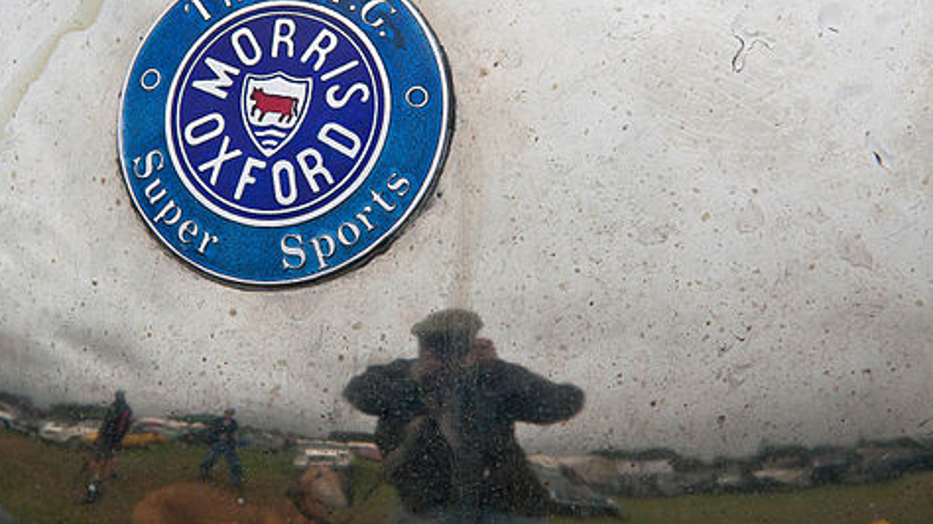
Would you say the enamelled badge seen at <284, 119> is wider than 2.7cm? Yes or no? yes
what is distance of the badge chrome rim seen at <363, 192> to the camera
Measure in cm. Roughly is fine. 27cm
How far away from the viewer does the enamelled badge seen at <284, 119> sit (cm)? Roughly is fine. 27cm
